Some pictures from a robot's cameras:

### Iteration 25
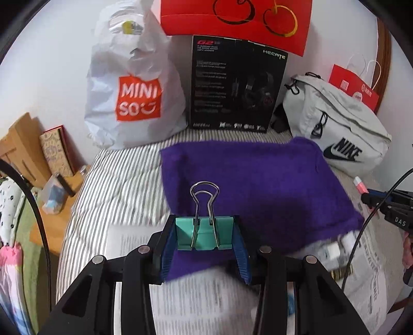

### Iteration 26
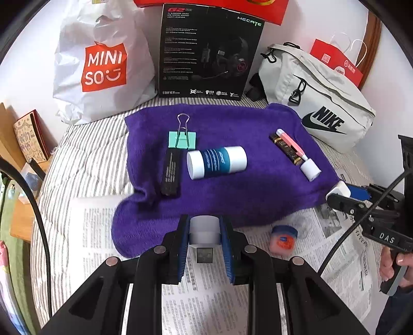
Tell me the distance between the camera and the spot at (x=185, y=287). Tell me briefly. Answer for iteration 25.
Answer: About 16.4 cm.
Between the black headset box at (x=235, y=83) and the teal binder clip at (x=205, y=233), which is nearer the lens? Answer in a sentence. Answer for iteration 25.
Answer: It looks like the teal binder clip is nearer.
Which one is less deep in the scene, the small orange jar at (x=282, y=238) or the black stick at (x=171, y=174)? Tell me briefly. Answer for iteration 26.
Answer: Closer: the small orange jar
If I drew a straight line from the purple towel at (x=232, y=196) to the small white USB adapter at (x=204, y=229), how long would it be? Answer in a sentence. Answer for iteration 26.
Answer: It's about 10.8 cm.
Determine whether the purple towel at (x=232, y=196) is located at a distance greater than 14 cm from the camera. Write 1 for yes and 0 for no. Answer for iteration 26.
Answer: 1
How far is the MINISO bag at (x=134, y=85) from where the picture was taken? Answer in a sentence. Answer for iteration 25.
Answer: The depth is 21.6 cm.
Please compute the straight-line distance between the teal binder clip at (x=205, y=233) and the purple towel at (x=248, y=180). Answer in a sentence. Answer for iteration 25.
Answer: The distance is about 19.1 cm.
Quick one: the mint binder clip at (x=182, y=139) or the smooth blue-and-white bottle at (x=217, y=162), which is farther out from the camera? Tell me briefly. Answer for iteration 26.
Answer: the mint binder clip
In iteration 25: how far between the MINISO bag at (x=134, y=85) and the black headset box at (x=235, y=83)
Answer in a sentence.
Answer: I'd say 20.8 cm.
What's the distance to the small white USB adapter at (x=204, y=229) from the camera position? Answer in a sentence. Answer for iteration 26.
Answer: Its depth is about 10.8 cm.
